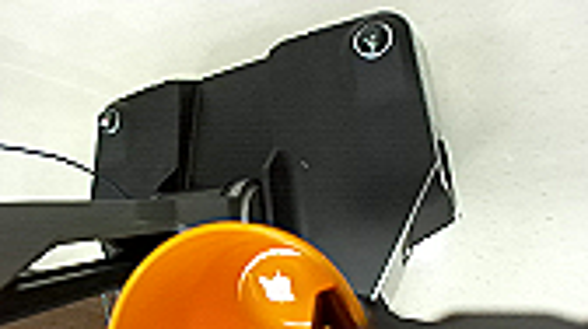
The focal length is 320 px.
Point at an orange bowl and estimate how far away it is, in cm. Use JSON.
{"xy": [232, 285], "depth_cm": 16.4}
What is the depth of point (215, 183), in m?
0.551
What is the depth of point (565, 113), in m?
0.603
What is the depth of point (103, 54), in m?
1.025
